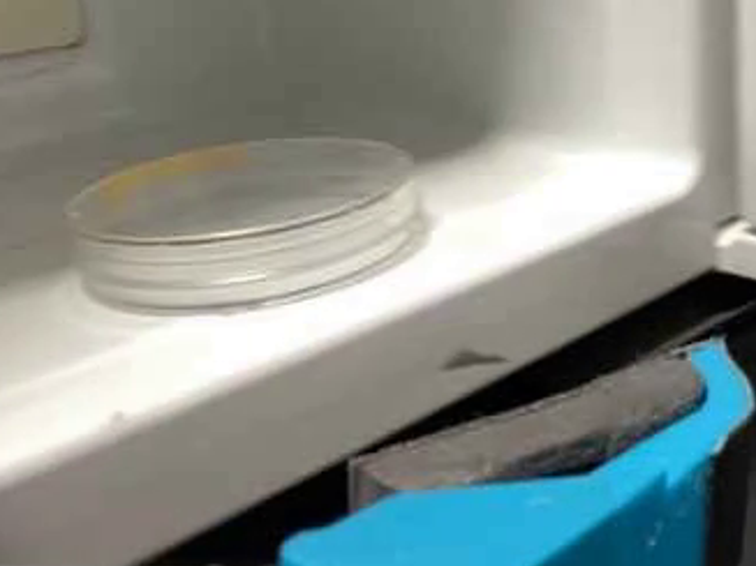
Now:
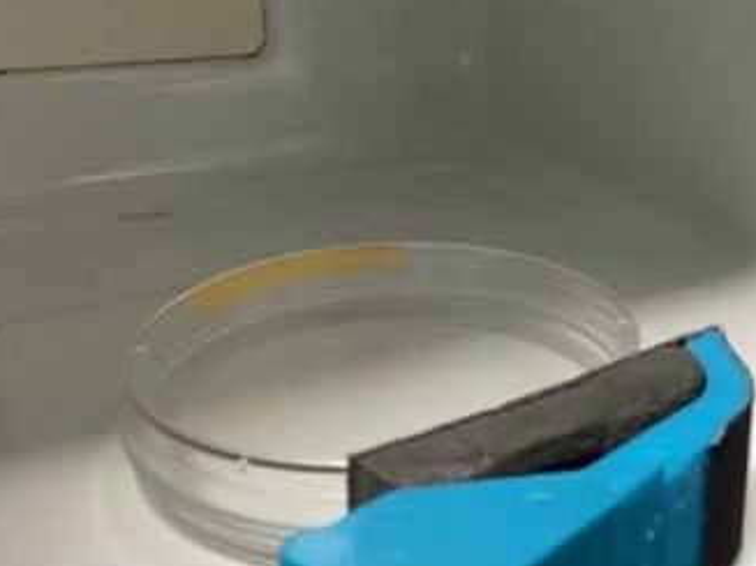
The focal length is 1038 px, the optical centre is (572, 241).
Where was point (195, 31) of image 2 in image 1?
[24, 29]
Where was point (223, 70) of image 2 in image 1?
[52, 59]
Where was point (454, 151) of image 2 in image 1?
[254, 105]
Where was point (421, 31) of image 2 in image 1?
[212, 12]
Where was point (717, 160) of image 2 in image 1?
[448, 70]
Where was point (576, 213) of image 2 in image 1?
[354, 128]
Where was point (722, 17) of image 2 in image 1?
out of view
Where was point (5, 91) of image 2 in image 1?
out of view
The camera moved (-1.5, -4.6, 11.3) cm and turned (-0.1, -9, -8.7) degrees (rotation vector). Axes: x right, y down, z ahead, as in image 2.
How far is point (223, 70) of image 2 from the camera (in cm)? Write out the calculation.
Match in image 1: (52, 59)
Lens distortion: small
Corrected for the turn = (52, 59) rotated by (0.1, 9, 8.7) degrees = (273, 8)
Disparity in y = 8 - 70 = -62 px
Pixels from centre = 8 - 241 = -233 px
Depth = (focal length * move down - pixels from centre * move ahead) / disparity = (1038 * (-4.6) - (-233) * 11.3) / (-62) = (-4774.8 - (-2632.9)) / (-62) = -2141.9 / (-62) = 34.5 cm
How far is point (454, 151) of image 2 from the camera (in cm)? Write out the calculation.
Match in image 1: (254, 105)
Lens distortion: small
Corrected for the turn = (254, 105) rotated by (0.1, 9, 8.7) degrees = (448, 75)
Disparity in y = 75 - 151 = -76 px
Pixels from centre = 75 - 241 = -166 px
Depth = (focal length * move down - pixels from centre * move ahead) / disparity = (1038 * (-4.6) - (-166) * 11.3) / (-76) = (-4774.8 - (-1875.8)) / (-76) = -2899 / (-76) = 38.1 cm
